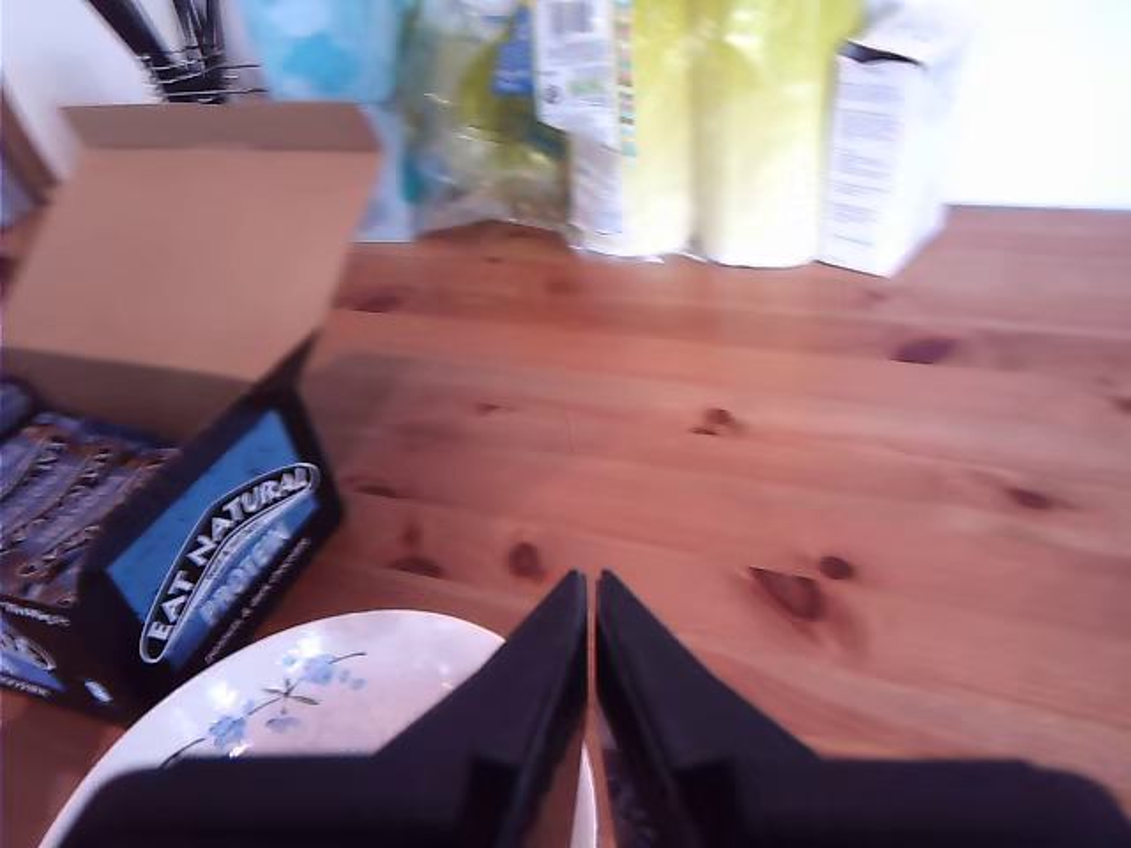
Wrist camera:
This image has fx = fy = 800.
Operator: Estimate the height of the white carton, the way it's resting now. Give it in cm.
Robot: I'd say 15.5 centimetres.
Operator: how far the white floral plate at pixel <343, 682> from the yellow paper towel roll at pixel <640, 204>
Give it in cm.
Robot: Straight line: 41.9 centimetres.
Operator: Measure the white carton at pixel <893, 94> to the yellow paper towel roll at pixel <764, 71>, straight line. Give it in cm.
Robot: About 8.2 centimetres.
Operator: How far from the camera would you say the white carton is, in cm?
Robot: It's roughly 50.9 centimetres from the lens.
